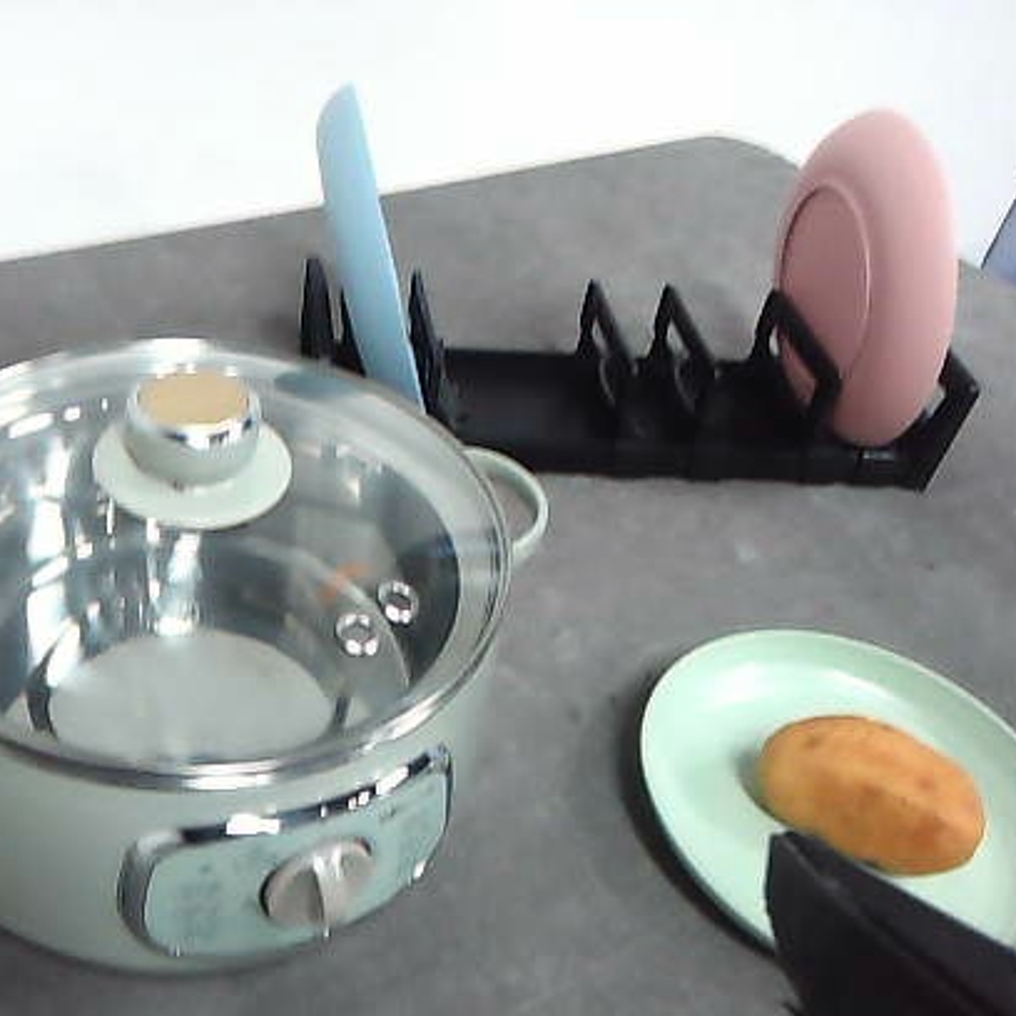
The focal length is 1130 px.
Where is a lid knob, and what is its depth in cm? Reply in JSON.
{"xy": [190, 422], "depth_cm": 38.2}
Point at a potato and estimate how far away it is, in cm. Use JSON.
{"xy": [852, 783], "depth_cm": 49.4}
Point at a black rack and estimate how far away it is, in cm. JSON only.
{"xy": [598, 409], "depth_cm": 74.6}
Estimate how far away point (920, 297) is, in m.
0.61
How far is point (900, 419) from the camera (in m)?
0.67
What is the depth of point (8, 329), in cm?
76.4
